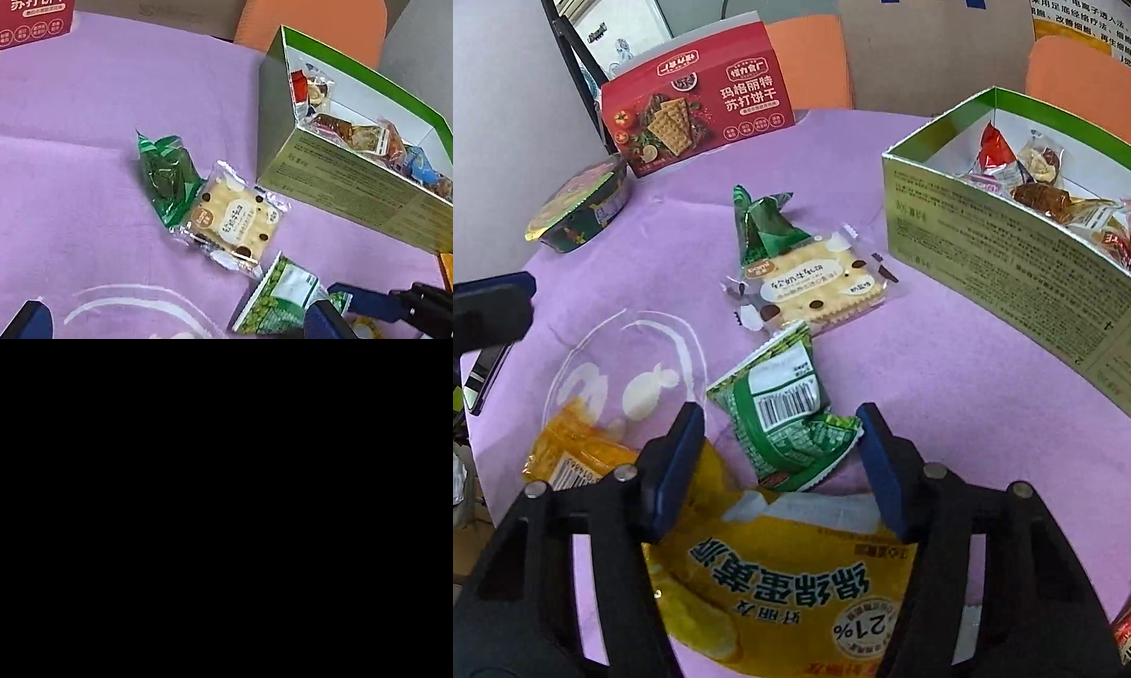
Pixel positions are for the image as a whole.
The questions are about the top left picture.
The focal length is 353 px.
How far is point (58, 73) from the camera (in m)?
0.306
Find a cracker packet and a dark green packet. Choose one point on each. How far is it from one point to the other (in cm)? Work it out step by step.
Cracker packet: pixel (237, 216), depth ≈ 24.8 cm
Dark green packet: pixel (169, 173), depth ≈ 23.3 cm
Offset in the image plane ≈ 5.6 cm
Depth offset = 24.8 − 23.3 = 1.5 cm
Total distance = √(offset in the image plane² + depth offset²) = √(5.6² + 1.5²) = 5.8 cm
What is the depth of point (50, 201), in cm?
22.7
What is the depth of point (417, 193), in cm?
25.6
